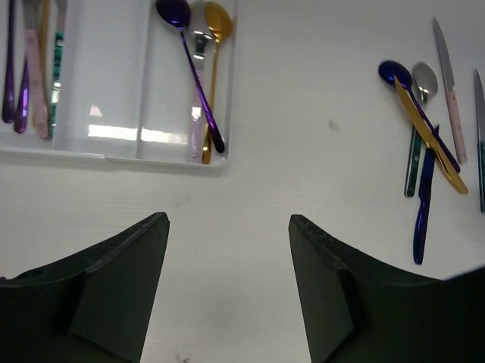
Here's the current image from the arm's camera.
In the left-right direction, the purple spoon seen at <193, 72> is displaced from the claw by 5 centimetres left.
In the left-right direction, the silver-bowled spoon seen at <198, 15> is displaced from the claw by 5 centimetres left.
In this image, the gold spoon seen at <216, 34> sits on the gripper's left.
